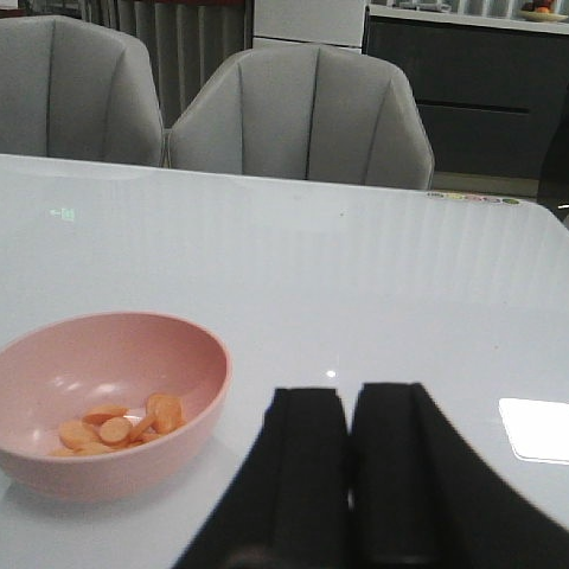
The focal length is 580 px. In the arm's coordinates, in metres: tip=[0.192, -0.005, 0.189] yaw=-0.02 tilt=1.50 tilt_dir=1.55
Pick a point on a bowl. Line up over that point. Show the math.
Bowl: pixel (84, 362)
Where the gripper would land: (350, 431)
Error right in the picture ≈ -0.153 m
Error up in the picture ≈ 0.211 m
Picture right, in the arm's axes = (cos(yaw), sin(yaw)) = (cos(-0.02), sin(-0.02)) = (1.000, -0.020)
Picture up, in the arm's axes = (-sin(yaw), cos(yaw)) = (0.020, 1.000)
Move = error right × picture right + error up × picture up = -0.153 × (1.000, -0.020) + 0.211 × (0.020, 1.000) = (-0.149, 0.214) m
Goal = tip + move = (0.192, -0.005) + (-0.149, 0.214) = (0.043, 0.209) m
Distance to move = √((-0.149)² + 0.214²) = 0.261 m
Lined up already (within 0.02 m)? 0.261 ≥ 0.02, so no
